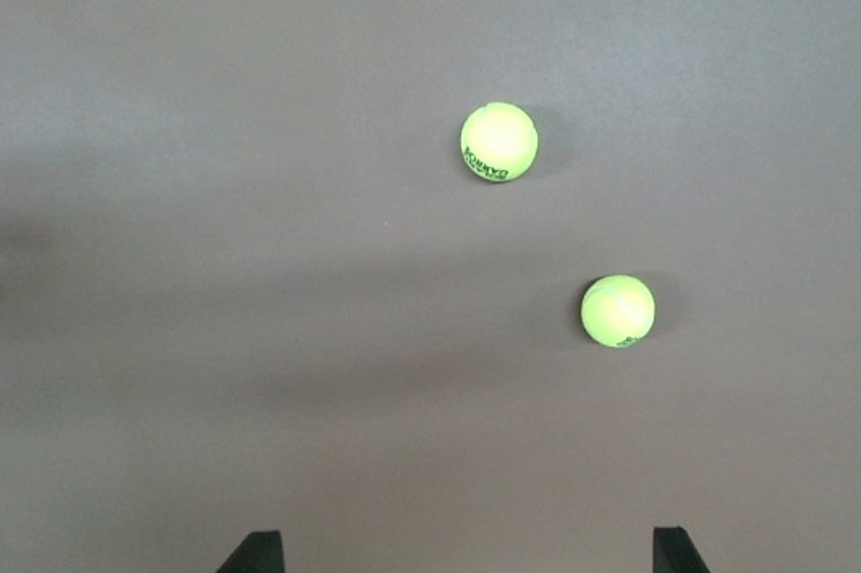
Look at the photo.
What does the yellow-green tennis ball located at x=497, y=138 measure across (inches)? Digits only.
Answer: 2.5
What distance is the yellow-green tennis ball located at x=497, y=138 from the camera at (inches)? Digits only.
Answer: 20.9
